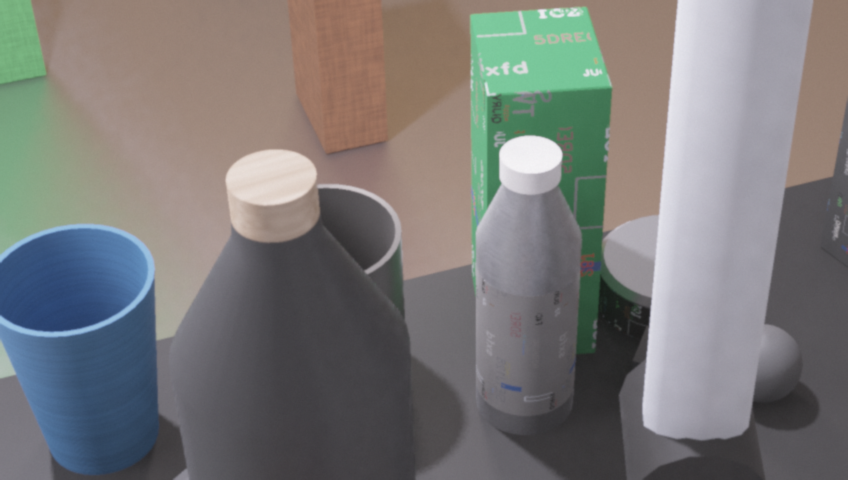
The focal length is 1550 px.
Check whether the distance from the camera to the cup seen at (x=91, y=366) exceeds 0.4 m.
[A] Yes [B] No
A
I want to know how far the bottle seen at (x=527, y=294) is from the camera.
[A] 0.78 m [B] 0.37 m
A
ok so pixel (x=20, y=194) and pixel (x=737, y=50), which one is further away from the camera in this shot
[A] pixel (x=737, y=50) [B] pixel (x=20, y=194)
B
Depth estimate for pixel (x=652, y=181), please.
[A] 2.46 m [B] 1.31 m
A
